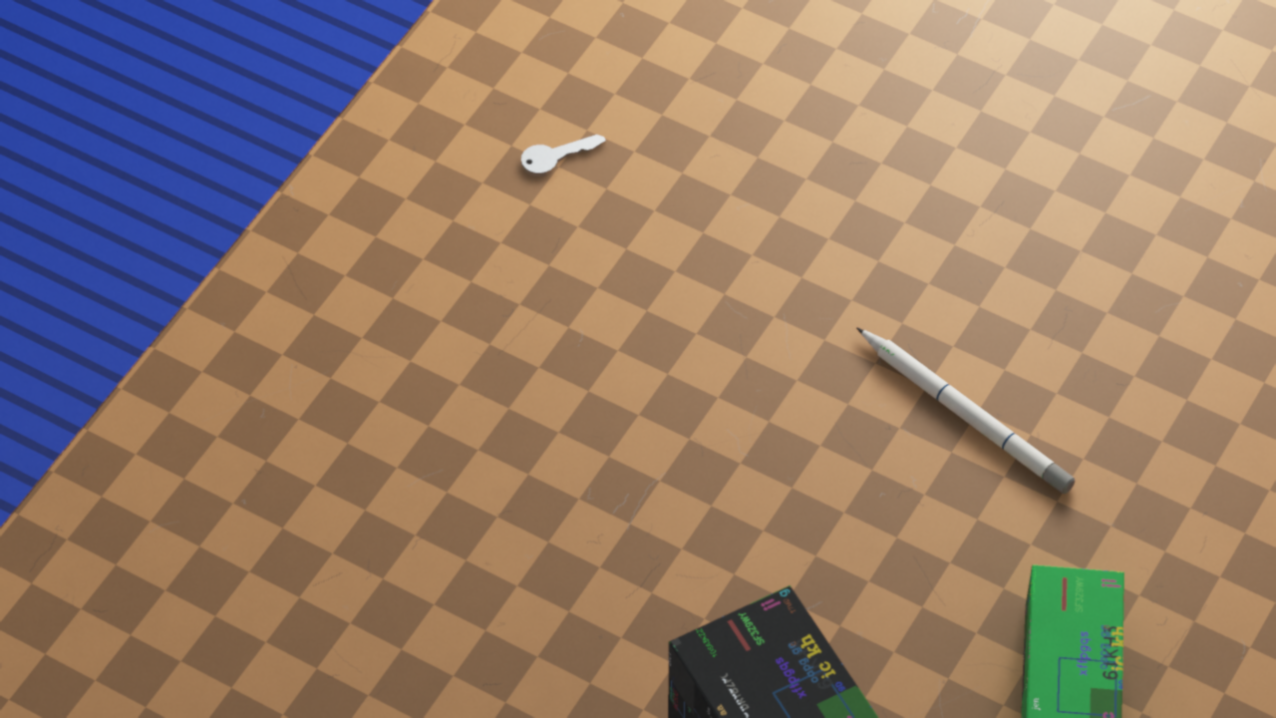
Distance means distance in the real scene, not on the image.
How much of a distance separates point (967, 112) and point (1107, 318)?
158 mm

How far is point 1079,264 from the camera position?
1899 millimetres

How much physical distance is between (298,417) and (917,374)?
32.4 cm

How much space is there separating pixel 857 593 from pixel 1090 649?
12.9 cm

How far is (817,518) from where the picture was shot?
5.918 feet

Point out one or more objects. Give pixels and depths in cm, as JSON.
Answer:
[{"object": "key", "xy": [550, 157], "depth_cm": 193.9}]

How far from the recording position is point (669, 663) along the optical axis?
1.58 metres

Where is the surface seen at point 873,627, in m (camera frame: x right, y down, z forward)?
(0.118, 0.134, 1.765)

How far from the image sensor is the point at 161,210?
110.16 inches

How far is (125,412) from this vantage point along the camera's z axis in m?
1.84

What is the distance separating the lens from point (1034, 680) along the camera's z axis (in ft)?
5.58

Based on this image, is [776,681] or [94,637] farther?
[94,637]

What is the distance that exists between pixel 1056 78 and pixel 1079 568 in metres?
0.35

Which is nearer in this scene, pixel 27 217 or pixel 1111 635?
pixel 1111 635

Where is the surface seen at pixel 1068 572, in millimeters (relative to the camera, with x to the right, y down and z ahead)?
(212, 105, 1737)

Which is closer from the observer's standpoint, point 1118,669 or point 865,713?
point 865,713

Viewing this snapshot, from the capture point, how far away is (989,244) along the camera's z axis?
1.91 meters

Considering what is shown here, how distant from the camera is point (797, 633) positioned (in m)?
1.57
